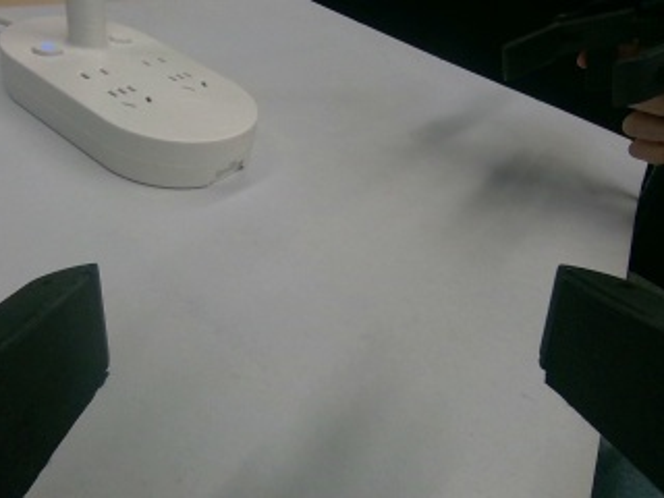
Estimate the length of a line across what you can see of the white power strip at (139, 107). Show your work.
Real span ≈ 16.9 cm
Opposite edges: (2, 33), (244, 165)
Apparent span = √((244 − 2)² + (165 − 33)²) = 276 px
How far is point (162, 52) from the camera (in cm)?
30.3
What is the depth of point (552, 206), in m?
0.337
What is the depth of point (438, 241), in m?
0.269
